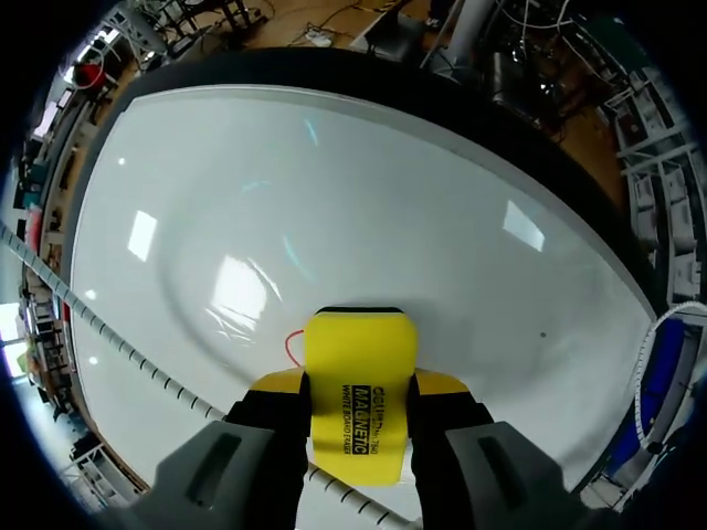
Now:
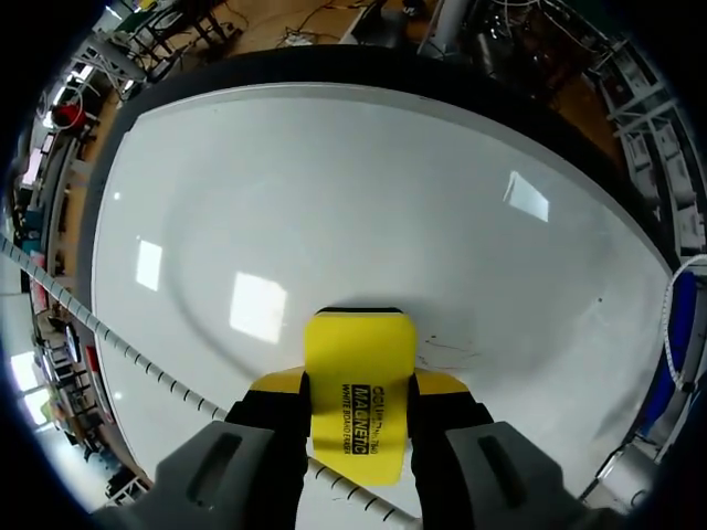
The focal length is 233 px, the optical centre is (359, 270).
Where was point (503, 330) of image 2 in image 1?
hidden
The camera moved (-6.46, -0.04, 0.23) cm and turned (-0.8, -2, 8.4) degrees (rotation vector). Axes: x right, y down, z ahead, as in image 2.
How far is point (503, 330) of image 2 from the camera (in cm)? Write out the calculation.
In image 1: hidden, so can't triangulate
Depth by eye ≈ 11.9 cm
